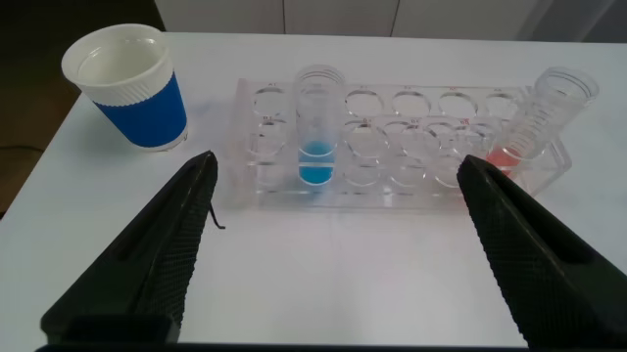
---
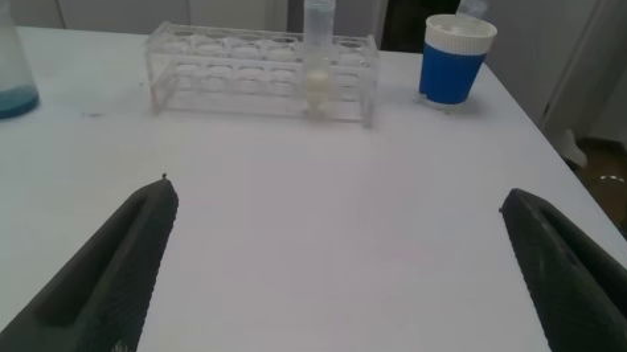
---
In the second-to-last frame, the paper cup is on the left.
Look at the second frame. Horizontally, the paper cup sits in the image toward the right.
